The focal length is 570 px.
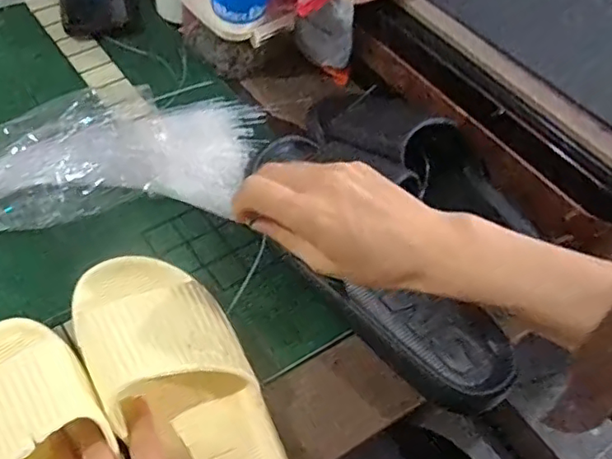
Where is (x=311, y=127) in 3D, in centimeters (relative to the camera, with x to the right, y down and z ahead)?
(0.0, -9.6, 57.8)

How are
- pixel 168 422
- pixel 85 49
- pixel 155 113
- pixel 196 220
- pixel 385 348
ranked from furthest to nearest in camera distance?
1. pixel 85 49
2. pixel 155 113
3. pixel 196 220
4. pixel 385 348
5. pixel 168 422

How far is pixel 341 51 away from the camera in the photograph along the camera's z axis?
2.079 feet

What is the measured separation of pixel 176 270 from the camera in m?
0.430

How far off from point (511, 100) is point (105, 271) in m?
0.356

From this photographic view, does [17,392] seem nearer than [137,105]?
Yes

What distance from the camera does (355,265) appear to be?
1.166ft

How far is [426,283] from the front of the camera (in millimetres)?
352

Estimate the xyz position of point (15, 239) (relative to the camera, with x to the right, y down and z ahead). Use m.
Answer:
(-0.247, 0.007, 0.451)

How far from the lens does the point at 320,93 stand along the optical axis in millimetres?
622

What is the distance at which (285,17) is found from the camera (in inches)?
23.11

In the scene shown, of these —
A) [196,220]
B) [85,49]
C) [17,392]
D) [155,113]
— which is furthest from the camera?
[85,49]

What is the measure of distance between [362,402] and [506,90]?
282 mm

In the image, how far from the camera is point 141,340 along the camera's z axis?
347mm

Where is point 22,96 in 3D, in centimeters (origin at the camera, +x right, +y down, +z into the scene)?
(-29.7, -14.0, 57.3)

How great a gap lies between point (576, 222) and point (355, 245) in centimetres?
25.2

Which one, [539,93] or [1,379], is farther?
[539,93]

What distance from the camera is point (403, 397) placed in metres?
0.424

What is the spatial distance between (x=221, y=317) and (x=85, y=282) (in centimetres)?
11.0

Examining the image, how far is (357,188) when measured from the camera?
14.00 inches

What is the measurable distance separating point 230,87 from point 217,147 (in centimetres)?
11.8

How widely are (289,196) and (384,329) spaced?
14.5cm

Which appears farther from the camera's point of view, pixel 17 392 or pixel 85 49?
pixel 85 49
